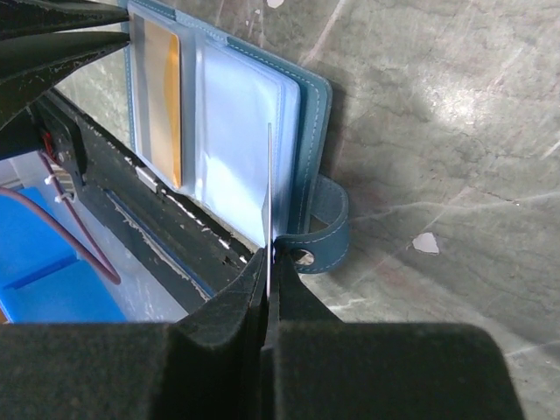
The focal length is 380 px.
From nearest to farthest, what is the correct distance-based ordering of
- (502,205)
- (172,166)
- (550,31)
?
(550,31) → (502,205) → (172,166)

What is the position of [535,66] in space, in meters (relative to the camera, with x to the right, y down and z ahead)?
(0.064, -0.036, 0.093)

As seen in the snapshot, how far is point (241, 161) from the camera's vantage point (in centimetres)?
18.0

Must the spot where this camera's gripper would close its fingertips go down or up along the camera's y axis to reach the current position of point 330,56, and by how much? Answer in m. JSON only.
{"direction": "up", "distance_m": 0.073}

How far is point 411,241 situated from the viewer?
0.463 feet

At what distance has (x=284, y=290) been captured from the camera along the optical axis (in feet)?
0.32

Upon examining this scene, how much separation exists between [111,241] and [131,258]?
4.6 cm

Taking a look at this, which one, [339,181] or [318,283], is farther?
[318,283]

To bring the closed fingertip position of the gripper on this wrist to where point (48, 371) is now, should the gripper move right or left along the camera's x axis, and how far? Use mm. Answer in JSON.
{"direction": "left", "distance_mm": 16}

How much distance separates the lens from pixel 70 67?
188mm

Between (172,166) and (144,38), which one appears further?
(172,166)

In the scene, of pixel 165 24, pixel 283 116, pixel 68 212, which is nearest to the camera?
pixel 283 116

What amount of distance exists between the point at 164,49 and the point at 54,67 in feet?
0.17

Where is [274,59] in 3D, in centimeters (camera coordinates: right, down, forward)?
(-0.2, -5.9, 14.7)

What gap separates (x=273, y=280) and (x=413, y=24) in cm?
8.5

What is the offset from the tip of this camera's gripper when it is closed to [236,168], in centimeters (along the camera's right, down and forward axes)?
(-1.8, -3.8, 3.6)

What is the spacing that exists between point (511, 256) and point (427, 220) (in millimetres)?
28

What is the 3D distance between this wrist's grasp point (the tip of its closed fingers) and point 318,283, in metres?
0.05

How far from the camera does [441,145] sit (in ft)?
0.39

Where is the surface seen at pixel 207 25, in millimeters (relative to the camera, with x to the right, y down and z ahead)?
(-32, -82, 169)

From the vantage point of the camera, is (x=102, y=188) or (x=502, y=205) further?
(x=102, y=188)

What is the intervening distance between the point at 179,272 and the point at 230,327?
248 mm

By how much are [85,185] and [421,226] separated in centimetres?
36.5

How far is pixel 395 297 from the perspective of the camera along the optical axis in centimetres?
15.9

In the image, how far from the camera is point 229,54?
6.14 inches

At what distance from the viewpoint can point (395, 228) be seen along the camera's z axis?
14.4cm

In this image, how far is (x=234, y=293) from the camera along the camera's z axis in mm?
96
